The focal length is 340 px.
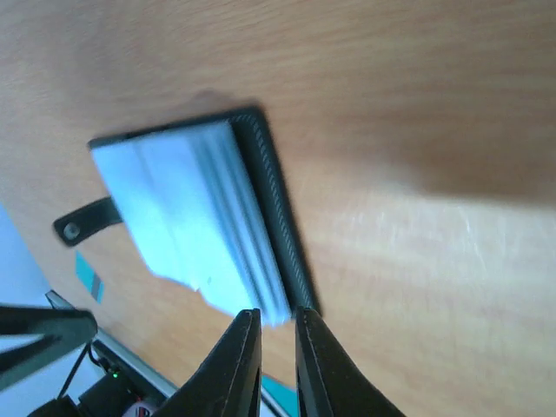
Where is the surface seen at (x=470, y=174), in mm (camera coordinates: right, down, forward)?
(52, -8, 90)

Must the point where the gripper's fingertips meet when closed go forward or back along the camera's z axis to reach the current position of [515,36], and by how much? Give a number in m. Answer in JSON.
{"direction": "back", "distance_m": 0.024}

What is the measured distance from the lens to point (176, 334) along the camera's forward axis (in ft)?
0.992

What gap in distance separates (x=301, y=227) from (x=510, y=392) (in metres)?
0.091

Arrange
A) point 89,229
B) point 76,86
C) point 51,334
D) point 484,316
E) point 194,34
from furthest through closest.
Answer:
point 89,229 > point 76,86 > point 51,334 > point 194,34 > point 484,316

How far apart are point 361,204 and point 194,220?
78 mm

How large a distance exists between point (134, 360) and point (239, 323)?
0.466 metres

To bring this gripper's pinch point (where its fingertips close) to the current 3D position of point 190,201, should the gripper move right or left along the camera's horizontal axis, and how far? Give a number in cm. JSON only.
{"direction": "left", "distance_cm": 3.8}

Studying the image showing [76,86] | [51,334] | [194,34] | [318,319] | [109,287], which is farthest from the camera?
[109,287]

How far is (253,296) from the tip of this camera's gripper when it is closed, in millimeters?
58

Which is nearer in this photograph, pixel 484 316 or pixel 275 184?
pixel 484 316

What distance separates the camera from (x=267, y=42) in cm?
10.9

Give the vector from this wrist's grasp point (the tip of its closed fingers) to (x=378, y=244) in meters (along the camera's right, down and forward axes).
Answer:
(0.035, -0.020, 0.024)

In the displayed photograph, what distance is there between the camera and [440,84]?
85 mm

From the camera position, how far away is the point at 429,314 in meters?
0.120

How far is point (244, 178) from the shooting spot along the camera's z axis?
13.2cm

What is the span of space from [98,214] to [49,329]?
0.326ft

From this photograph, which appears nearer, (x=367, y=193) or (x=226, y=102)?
(x=367, y=193)

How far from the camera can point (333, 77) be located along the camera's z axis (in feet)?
0.332

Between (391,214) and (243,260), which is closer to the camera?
(391,214)

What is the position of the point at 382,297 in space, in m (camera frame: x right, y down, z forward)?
(0.041, 0.035, 0.129)

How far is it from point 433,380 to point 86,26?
0.740ft

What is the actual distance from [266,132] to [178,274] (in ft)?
0.403

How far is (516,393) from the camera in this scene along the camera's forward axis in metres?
0.112

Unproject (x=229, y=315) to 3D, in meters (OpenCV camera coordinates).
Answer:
(-0.029, 0.070, 0.218)

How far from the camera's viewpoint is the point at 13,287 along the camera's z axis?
642 millimetres

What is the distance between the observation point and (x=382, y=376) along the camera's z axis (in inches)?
5.96
